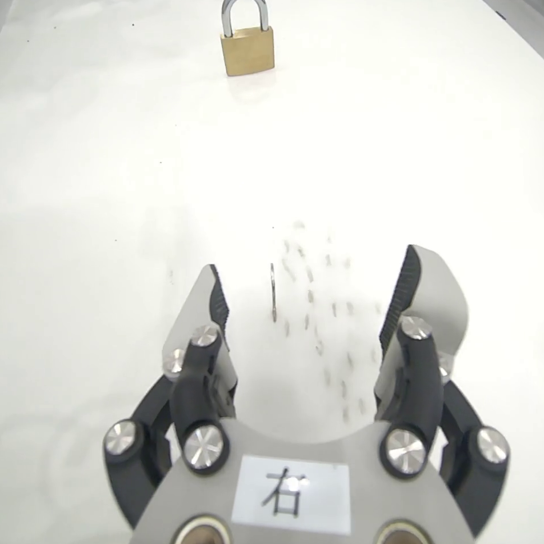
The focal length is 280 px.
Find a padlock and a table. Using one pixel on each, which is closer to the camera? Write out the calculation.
Padlock: pixel (248, 51), depth ≈ 23.1 cm
Table: pixel (68, 147), depth ≈ 21.0 cm
Compare the depths: 21.0 < 23.1
Closer: table
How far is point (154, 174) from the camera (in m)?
0.201
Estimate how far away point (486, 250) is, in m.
0.189
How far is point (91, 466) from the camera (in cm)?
12.9
